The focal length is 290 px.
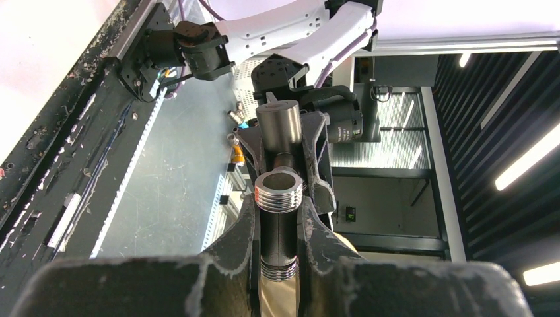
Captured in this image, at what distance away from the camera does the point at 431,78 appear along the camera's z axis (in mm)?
965

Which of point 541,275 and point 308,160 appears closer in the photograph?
point 308,160

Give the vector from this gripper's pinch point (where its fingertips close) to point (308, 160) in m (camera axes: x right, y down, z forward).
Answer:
(0.017, -0.018, 0.031)

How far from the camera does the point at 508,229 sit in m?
2.948

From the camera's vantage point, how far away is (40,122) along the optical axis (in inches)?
13.43

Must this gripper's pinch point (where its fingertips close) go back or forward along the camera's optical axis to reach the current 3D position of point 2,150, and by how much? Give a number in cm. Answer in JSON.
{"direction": "forward", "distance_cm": 14.2}

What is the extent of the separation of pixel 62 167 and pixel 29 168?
0.104 ft

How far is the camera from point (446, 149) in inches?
164.93

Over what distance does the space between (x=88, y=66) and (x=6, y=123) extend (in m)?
0.151

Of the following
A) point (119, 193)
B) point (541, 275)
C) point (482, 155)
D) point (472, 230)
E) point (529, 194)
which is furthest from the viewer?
point (472, 230)

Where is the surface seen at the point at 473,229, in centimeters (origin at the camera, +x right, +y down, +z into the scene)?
(239.5, 88.7, 358.2)

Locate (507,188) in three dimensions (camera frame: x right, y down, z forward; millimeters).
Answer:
(2330, 302, 2945)

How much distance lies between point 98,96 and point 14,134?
0.124 metres

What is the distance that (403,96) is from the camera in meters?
4.620

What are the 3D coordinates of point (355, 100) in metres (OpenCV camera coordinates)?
(0.084, -0.071, 0.337)

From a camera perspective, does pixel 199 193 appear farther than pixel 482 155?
No

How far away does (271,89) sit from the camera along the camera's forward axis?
350 mm

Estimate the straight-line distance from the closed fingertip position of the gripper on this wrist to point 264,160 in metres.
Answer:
0.042

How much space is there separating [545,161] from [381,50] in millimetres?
2633

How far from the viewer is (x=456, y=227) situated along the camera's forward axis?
381.9cm

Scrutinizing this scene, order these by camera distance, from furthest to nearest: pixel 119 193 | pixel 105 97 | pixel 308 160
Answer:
pixel 119 193 → pixel 105 97 → pixel 308 160

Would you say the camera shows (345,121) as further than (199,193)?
No

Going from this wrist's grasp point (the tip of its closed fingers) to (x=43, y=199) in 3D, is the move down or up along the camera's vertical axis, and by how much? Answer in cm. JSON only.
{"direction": "down", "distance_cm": 2.8}

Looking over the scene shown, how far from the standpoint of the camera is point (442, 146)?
13.824 ft

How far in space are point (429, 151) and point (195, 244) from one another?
428.9cm

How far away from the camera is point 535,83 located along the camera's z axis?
254.9cm

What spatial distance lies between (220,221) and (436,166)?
4051mm
